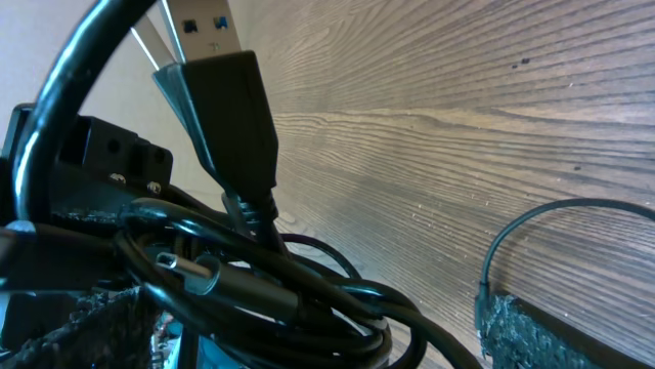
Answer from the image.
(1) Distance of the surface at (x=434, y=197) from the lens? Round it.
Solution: 28 centimetres from the camera.
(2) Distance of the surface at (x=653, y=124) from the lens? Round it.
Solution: 16 centimetres from the camera.
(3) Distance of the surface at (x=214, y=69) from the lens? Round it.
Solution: 7 centimetres from the camera.
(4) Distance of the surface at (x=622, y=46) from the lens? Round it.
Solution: 17 centimetres from the camera.
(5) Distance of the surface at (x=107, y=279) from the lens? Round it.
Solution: 11 centimetres from the camera.
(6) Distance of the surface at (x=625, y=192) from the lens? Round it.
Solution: 17 centimetres from the camera.
